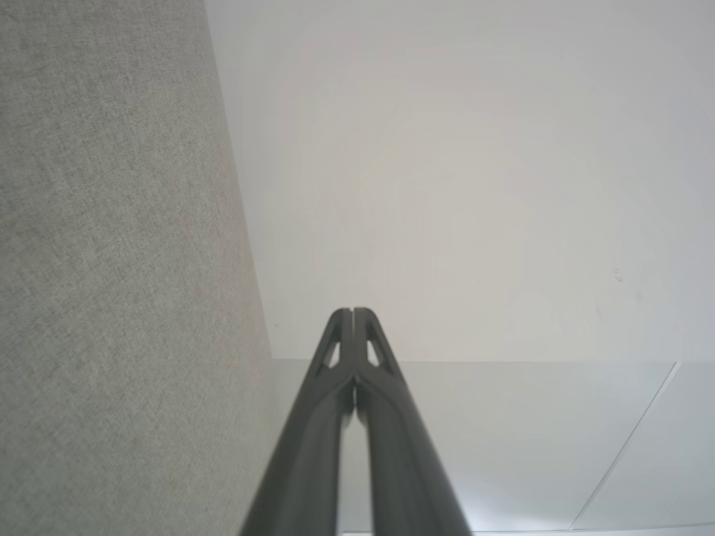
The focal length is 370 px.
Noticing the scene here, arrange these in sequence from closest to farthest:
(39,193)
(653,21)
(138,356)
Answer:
1. (39,193)
2. (138,356)
3. (653,21)

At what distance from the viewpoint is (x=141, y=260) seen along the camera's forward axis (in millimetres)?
206

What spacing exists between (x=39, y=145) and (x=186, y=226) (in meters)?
0.120

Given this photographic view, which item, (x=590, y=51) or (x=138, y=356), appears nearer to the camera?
(x=138, y=356)

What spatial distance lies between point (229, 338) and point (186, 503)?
0.430ft

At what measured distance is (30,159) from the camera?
13.7cm

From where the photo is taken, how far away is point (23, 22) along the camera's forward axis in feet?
0.427

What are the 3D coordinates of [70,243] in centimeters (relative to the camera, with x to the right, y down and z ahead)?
(-12.6, -1.1, 15.8)

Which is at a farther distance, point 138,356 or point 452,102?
point 452,102

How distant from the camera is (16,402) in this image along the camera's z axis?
0.441 feet

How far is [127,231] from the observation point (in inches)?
7.68

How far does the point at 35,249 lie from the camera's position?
0.141m

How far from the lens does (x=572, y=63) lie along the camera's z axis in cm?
40.3

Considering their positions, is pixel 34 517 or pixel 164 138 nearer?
pixel 34 517

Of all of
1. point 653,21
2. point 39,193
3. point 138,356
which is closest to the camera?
point 39,193

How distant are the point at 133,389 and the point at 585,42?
0.532 m

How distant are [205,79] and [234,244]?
149 millimetres

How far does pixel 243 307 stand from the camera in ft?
1.276

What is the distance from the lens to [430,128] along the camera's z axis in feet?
1.499

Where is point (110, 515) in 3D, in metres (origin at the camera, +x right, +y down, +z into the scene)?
(-0.127, 0.127, 0.185)

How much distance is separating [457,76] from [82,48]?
38.5 centimetres

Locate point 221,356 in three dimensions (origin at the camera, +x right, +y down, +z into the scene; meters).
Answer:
(-0.119, 0.077, 0.322)

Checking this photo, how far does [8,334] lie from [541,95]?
1.672 ft
